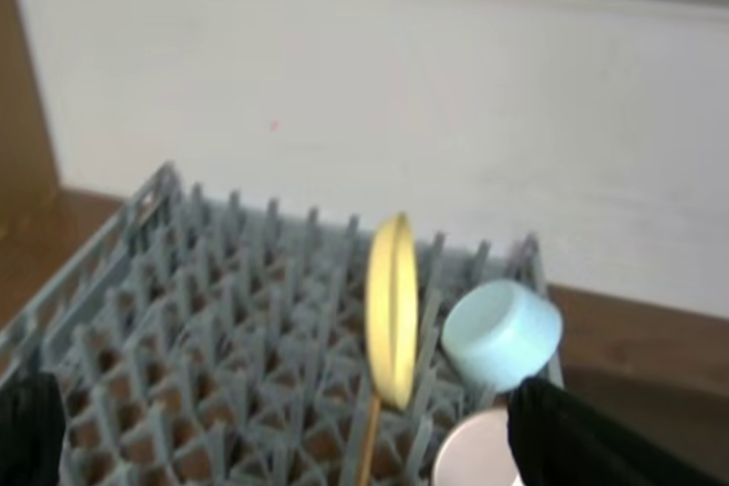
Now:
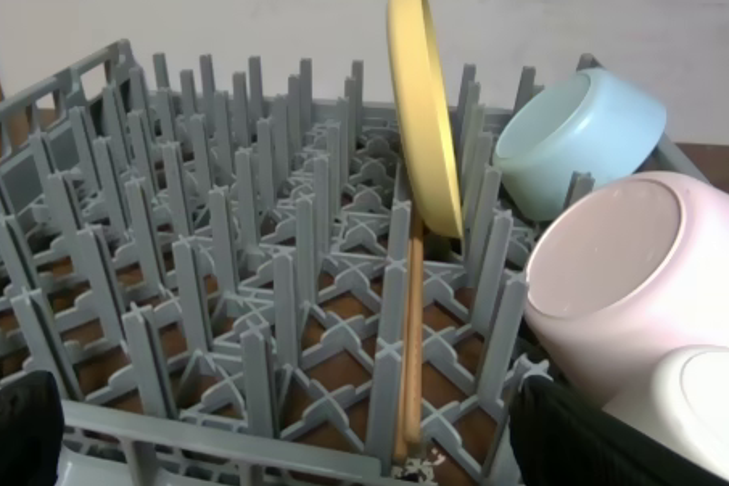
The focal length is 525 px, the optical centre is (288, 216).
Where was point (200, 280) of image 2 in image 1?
[225, 444]
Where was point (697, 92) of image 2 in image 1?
[621, 263]
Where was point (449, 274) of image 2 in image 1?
[395, 429]
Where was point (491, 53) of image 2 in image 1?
[463, 212]
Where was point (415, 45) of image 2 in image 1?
[382, 307]
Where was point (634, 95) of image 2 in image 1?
[541, 320]
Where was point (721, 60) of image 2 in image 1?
[640, 244]
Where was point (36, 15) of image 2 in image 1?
[96, 126]
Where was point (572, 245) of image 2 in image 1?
[466, 453]
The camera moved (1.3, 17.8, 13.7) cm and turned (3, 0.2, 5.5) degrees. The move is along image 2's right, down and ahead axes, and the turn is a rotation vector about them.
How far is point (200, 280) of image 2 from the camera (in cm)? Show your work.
In image 1: (225, 444)
Lens distortion: small
With the camera's turn undone = (225, 444) rotated by (-3, -0.2, -5.5) degrees = (246, 483)
Parallax in y = 483 − 280 = 203 px
Pixels from centre = 483 − 216 = 267 px
Depth = (focal length × move down − pixels from centre × move ahead) ÷ parallax = (525 × 17.8 − 267 × 13.7) ÷ 203 = (9345 − 3657.9) ÷ 203 = 5687.1 ÷ 203 = 28.0 cm
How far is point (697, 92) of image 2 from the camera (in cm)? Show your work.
In image 1: (621, 263)
Lens distortion: small
With the camera's turn undone = (621, 263) rotated by (-3, -0.2, -5.5) degrees = (624, 258)
Parallax in y = 258 − 92 = 166 px
Pixels from centre = 258 − 216 = 42 px
Depth = (focal length × move down − pixels from centre × move ahead) ÷ parallax = (525 × 17.8 − 42 × 13.7) ÷ 166 = (9345 − 575.4) ÷ 166 = 8769.6 ÷ 166 = 52.8 cm
